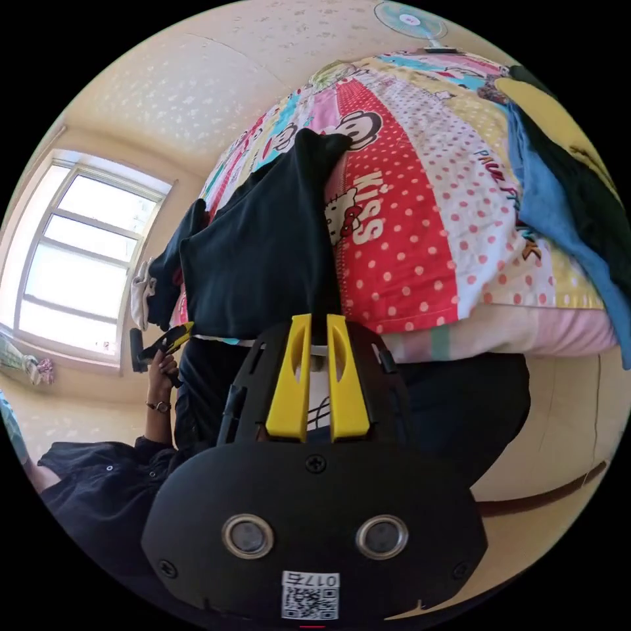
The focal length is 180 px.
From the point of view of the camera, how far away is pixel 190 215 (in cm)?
66.1

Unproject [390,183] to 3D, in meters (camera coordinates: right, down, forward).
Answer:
(0.097, -0.182, 0.188)

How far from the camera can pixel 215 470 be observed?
40 mm

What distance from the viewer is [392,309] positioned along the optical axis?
179 millimetres

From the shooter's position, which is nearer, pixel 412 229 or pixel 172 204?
pixel 412 229

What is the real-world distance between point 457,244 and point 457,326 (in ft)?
0.26

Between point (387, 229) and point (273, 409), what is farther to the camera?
point (387, 229)

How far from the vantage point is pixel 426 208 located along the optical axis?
0.16 meters

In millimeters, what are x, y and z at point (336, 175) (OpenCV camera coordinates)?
(36, -249, 254)

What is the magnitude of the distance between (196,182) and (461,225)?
2.58 m

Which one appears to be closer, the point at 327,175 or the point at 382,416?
the point at 382,416

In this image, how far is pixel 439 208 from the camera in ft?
0.49

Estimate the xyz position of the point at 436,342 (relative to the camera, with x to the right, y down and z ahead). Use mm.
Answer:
(128, 22, 169)

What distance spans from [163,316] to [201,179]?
1930 millimetres

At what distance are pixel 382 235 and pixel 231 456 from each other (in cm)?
22.1

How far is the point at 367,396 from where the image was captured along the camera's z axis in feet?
0.23

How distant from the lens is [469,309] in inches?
4.89

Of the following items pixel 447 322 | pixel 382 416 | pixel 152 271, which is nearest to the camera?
pixel 382 416

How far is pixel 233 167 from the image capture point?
0.76 meters

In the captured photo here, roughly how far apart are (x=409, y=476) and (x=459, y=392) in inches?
6.82

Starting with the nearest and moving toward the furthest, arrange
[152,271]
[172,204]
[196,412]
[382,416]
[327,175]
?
[382,416]
[327,175]
[196,412]
[152,271]
[172,204]

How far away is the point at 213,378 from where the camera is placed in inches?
21.01

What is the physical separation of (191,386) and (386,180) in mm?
712
